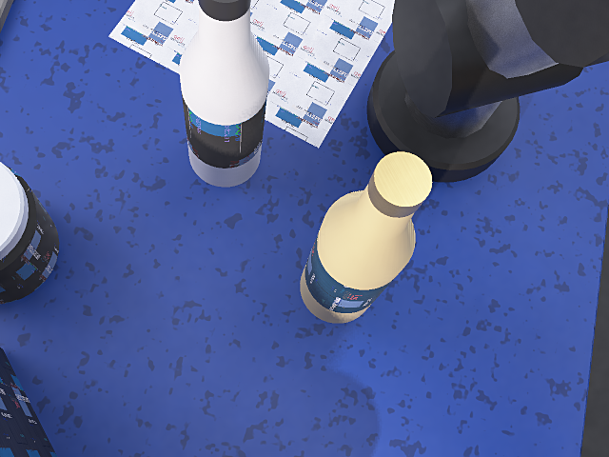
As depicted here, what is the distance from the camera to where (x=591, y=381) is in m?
1.35

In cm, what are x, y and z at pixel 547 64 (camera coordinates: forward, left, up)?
(44.5, -15.0, 10.2)

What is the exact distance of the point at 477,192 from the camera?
622 mm

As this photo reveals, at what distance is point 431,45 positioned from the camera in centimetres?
48.7

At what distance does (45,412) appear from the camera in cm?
52.9

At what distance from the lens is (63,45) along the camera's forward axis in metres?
0.62

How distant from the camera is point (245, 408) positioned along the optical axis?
0.55m

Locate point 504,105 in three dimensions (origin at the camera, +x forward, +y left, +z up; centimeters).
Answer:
(61.2, -17.0, 10.5)

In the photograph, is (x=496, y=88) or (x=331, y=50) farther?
(x=331, y=50)

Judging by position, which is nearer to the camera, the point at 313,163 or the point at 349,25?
the point at 313,163

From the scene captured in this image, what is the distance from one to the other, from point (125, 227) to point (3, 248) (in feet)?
0.41

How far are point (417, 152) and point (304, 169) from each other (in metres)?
0.10

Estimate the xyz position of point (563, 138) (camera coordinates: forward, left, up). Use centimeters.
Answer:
(64.8, -23.4, 8.1)

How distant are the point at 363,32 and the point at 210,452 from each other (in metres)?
0.39

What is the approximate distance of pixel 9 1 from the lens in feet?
2.04

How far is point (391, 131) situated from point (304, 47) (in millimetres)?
124

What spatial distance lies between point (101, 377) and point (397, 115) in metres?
0.31

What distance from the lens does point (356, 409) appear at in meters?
0.55

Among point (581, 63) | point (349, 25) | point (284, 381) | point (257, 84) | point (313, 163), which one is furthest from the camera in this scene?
point (349, 25)

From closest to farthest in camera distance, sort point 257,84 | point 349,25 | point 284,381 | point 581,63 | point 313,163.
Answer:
point 581,63, point 257,84, point 284,381, point 313,163, point 349,25

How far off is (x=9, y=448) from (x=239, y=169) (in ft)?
0.86

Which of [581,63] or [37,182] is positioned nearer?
[581,63]

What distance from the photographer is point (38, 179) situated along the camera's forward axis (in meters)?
0.58
